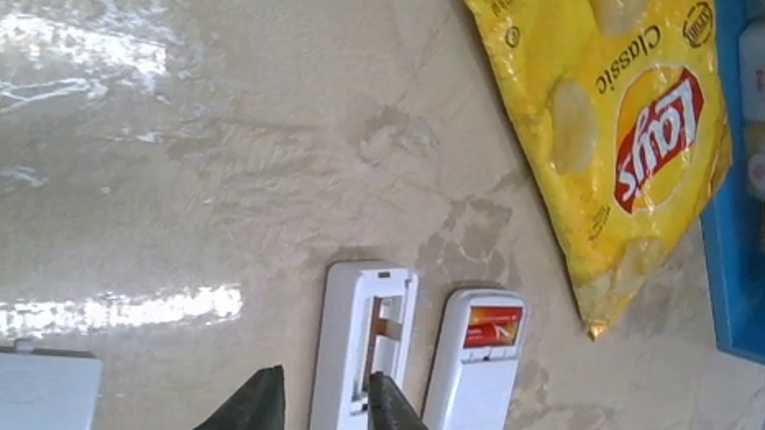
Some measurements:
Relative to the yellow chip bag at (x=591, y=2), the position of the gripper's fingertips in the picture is lower.
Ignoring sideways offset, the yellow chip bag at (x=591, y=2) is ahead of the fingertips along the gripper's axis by 233 mm.
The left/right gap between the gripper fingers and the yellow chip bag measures 126 mm to the right.
